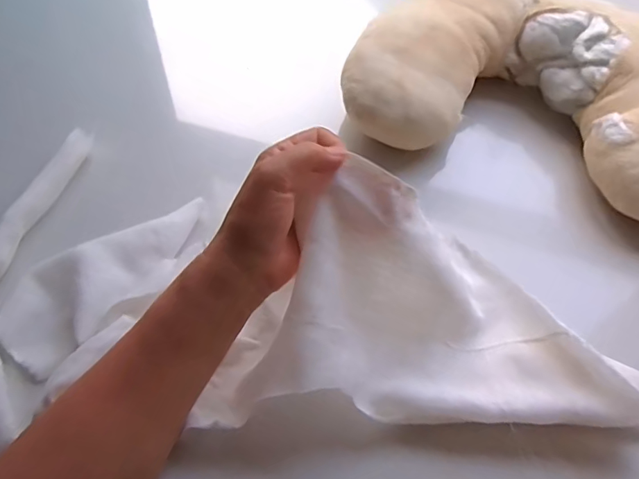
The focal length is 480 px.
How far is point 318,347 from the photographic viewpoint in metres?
0.32

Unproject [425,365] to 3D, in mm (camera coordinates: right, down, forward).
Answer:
(84, 101, 376)

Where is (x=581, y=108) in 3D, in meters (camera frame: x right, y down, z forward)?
(0.290, -0.143, 0.553)

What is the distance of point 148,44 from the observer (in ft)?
4.08

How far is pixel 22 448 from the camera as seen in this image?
0.919 ft

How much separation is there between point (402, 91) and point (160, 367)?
1.165 ft

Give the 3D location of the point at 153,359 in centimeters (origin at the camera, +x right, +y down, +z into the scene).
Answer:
(-10.4, 7.6, 29.7)

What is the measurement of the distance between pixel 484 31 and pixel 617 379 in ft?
1.33

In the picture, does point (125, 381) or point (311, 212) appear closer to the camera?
point (125, 381)

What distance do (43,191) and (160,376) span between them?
0.895 ft

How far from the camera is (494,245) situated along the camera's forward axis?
1.985 ft

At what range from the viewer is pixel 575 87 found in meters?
0.55

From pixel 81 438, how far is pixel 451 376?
0.26m

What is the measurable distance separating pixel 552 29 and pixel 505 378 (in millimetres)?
419

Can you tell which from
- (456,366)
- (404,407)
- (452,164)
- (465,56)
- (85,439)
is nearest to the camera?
(85,439)

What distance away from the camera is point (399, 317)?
35.9 centimetres

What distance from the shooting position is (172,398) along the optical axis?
308 mm

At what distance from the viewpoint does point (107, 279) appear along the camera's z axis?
40.2 cm

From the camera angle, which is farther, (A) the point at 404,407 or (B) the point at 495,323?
(B) the point at 495,323

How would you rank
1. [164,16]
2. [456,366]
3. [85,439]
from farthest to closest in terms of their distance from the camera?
[164,16] → [456,366] → [85,439]

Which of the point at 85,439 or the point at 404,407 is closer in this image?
the point at 85,439

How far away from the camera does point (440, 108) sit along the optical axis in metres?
0.51

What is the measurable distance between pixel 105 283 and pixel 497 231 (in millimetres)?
452
